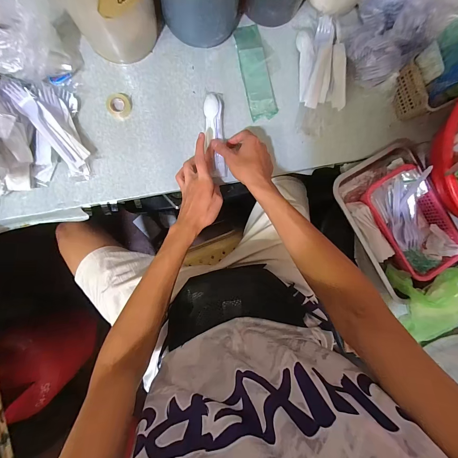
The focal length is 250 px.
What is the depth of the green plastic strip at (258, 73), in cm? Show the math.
Endpoints: (244, 26), (266, 119)
Actual span ≈ 20.2 cm
Span in pixels = √((266 - 244)² + (119 - 26)²) = 96 px
Distance from the camera = focal length × actual span / span in pixels = 250 × 20.2 / 96 = 52.6 cm
